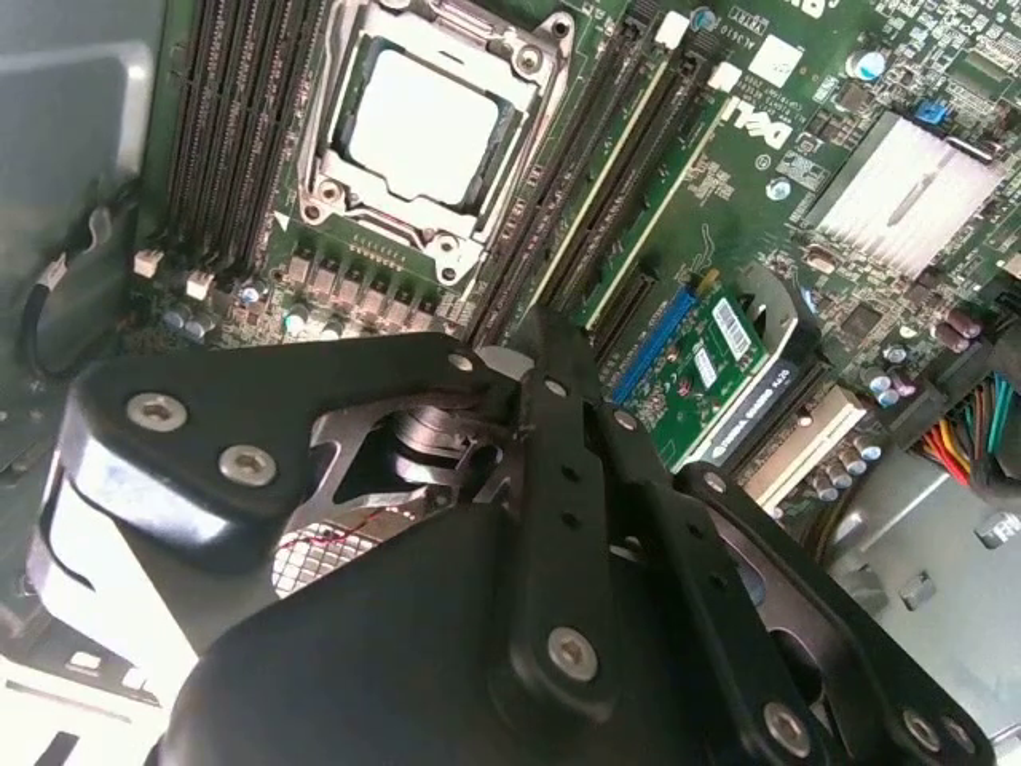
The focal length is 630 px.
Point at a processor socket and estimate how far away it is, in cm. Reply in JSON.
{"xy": [434, 104], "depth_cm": 20.9}
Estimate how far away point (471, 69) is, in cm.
20.3
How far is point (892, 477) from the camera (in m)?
0.273
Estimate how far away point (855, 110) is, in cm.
20.7
